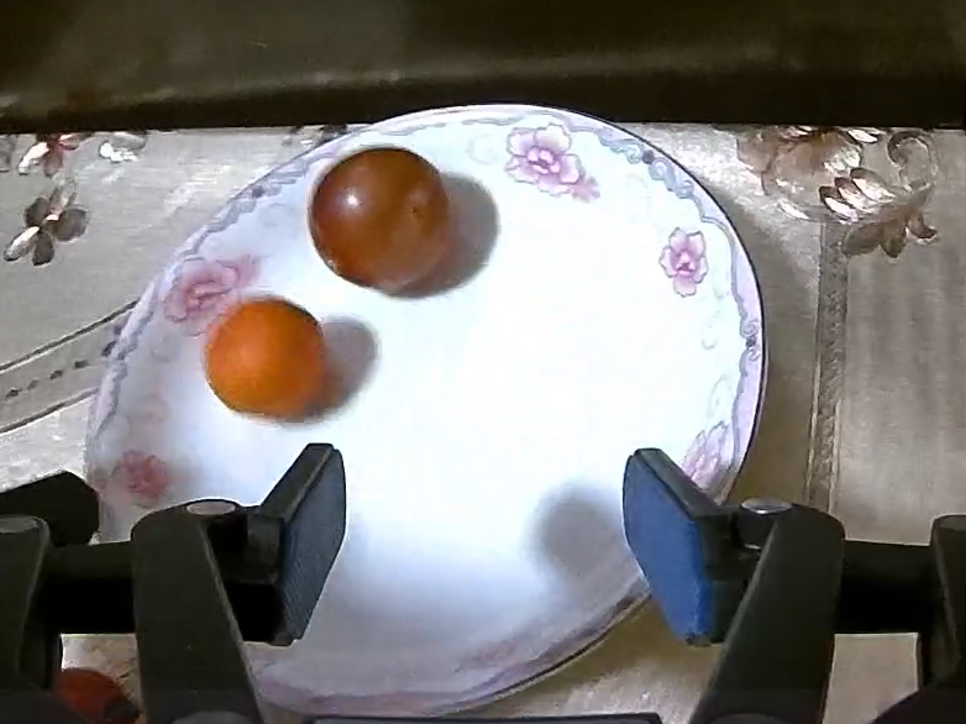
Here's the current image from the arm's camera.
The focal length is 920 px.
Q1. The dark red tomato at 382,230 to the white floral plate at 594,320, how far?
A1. About 2.4 in apart.

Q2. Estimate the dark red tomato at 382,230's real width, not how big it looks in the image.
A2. Best guess: 1.5 in.

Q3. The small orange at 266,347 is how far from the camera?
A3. Depth: 9.2 in.

